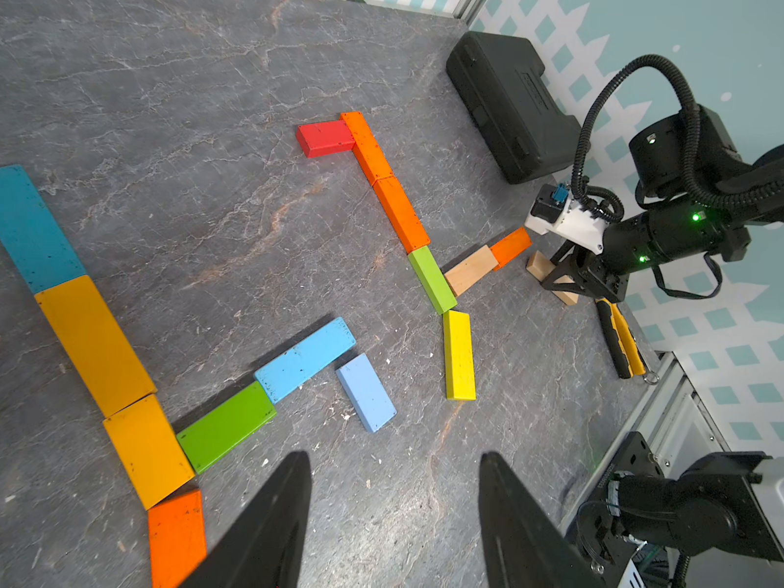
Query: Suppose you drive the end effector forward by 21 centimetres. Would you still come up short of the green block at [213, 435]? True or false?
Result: False
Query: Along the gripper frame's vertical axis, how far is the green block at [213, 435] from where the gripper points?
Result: 10.5 centimetres down
